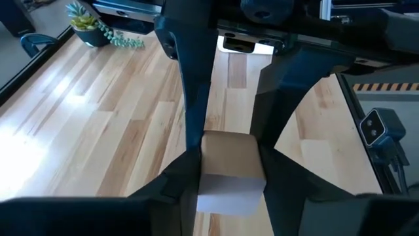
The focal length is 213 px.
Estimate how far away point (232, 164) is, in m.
0.10
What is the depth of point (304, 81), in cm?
10.5
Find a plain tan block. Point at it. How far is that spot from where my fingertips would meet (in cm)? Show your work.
Where the fingertips would meet: pixel (230, 156), depth ≈ 11.0 cm
Plain tan block: pixel (229, 164), depth ≈ 9.4 cm
Ahead = object depth − fingertip depth = 9.4 − 11.0 = -1.6 cm
Right of the fingertips ≈ -0.2 cm
Down from the fingertips ≈ 0.1 cm
Distance = √(ahead² + right² + down²) = √((-1.6)² + (-0.2)² + 0.1²) = 1.6 cm
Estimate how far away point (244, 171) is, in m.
0.09
